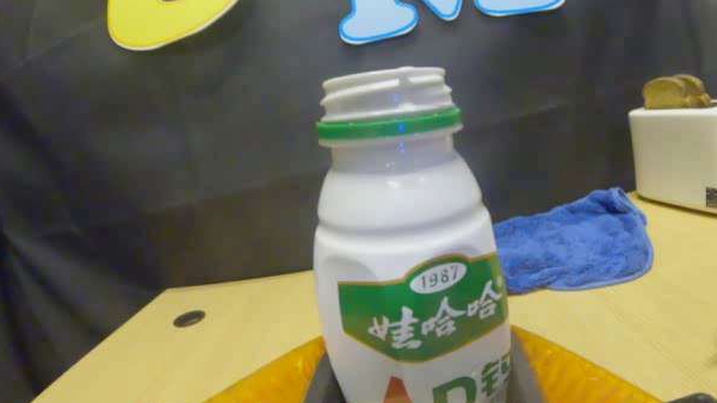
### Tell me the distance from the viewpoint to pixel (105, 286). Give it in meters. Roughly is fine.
0.70 m

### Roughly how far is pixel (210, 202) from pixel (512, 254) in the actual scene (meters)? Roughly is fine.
0.48 m

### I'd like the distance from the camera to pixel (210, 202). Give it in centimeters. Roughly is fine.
62 cm

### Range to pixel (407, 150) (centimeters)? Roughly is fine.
9 cm

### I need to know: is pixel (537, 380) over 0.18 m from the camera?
no

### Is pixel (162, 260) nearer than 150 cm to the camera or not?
yes

